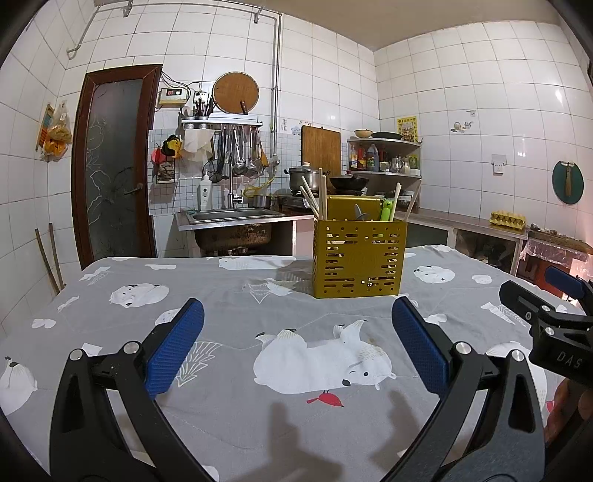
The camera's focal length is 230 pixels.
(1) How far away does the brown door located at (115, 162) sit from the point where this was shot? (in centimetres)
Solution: 113.6cm
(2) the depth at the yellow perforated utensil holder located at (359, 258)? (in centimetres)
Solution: 35.3cm
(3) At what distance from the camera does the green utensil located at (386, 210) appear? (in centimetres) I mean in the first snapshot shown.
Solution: 40.2cm
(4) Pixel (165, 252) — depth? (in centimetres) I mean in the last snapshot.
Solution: 143.3cm
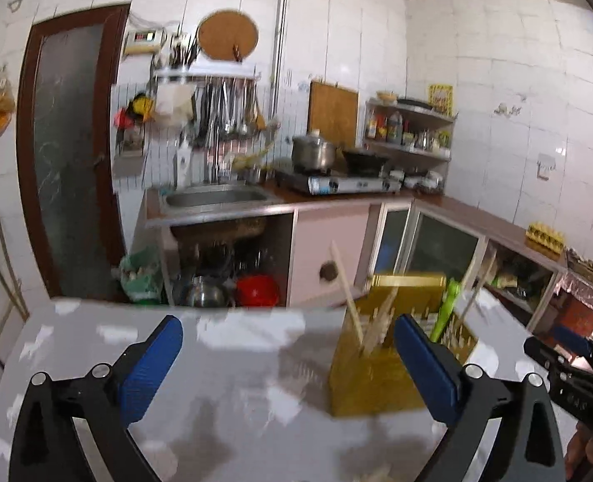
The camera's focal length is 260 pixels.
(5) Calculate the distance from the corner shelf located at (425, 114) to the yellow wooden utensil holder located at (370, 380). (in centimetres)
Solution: 194.3cm
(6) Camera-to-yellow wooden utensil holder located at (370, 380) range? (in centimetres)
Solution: 22.6cm
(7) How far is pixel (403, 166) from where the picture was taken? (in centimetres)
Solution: 209.6cm
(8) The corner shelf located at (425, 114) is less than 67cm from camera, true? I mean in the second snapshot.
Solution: no
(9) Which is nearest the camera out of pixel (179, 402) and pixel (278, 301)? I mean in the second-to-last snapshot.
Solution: pixel (179, 402)
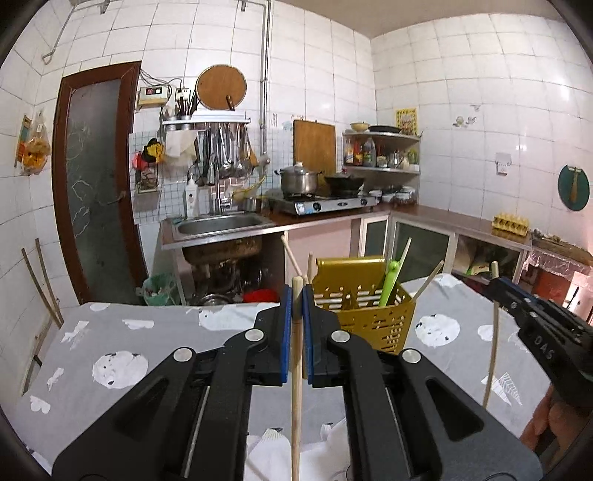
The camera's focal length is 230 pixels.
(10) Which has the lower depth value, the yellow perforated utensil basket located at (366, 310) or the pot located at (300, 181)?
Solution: the yellow perforated utensil basket
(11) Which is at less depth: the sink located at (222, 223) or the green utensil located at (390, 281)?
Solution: the green utensil
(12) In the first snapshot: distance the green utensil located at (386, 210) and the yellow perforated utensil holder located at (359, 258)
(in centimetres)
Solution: 11.7cm
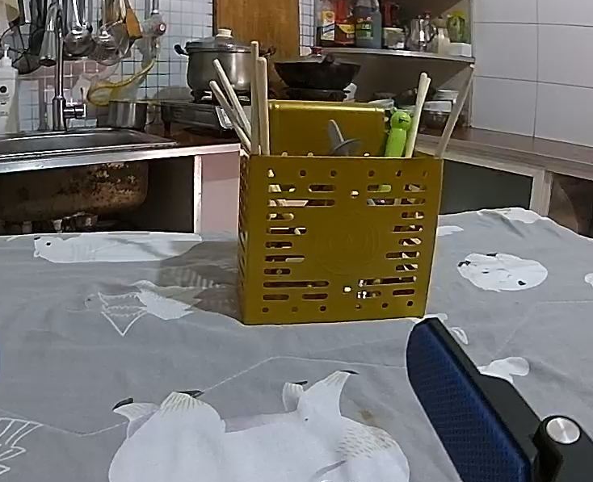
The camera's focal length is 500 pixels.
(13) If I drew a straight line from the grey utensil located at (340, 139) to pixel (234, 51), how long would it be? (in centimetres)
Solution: 115.2cm
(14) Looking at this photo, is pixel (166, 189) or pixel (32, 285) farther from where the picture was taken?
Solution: pixel (166, 189)
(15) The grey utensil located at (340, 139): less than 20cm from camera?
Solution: no
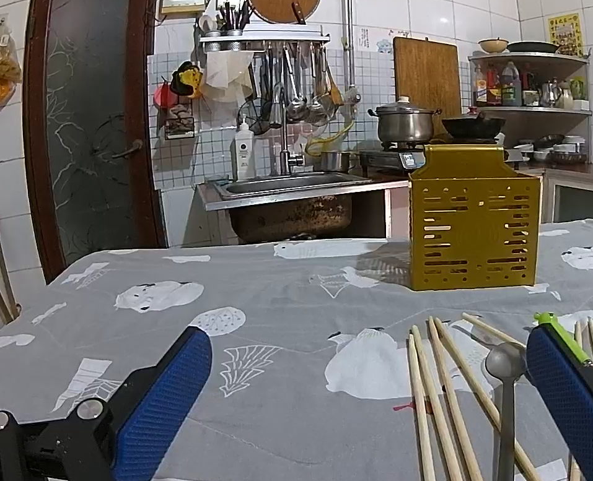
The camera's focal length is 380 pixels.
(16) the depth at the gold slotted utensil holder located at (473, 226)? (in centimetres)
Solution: 38.9cm
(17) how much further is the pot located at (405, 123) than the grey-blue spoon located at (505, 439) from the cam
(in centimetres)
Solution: 127.0cm
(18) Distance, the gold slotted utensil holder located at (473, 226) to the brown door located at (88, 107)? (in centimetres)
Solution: 165.1cm
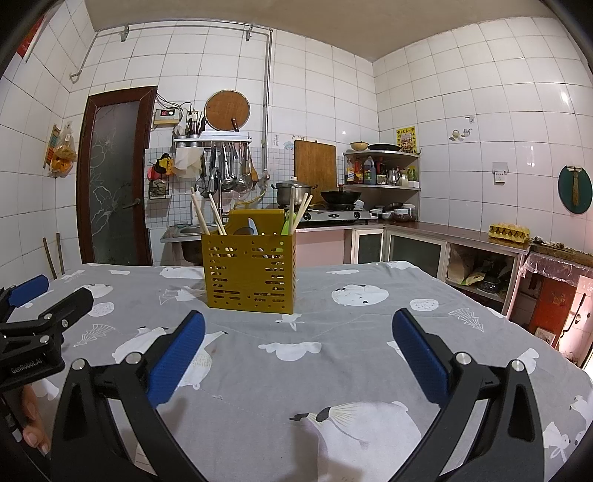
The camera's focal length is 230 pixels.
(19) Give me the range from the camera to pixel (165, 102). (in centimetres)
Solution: 127.6cm
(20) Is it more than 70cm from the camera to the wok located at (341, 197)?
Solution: yes
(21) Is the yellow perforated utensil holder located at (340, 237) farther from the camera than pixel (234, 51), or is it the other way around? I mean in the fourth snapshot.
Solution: pixel (234, 51)
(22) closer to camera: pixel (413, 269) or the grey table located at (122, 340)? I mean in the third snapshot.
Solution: the grey table located at (122, 340)
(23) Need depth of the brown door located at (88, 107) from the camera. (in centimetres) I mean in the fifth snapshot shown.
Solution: 144.9cm
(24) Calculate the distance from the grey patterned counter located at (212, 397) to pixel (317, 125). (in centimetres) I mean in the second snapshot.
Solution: 166.5cm
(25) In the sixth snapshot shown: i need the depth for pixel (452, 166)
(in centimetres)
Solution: 155.0cm
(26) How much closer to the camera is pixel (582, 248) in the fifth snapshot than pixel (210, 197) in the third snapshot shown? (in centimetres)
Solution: 97.6cm
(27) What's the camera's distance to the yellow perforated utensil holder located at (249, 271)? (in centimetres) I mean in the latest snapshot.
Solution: 35.4cm
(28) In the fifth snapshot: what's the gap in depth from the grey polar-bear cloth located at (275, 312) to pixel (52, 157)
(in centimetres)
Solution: 104.1cm
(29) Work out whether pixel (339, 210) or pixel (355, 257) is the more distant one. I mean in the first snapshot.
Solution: pixel (339, 210)
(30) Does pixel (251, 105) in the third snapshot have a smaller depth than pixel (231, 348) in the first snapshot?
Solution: no
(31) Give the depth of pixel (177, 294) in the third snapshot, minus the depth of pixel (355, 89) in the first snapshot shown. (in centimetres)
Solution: -87.8cm
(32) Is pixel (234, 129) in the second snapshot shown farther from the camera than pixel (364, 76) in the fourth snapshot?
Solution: no
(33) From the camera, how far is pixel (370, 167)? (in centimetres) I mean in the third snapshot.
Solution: 188.4cm
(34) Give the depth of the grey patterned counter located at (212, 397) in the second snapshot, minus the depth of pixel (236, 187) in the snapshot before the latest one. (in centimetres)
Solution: -114.5cm
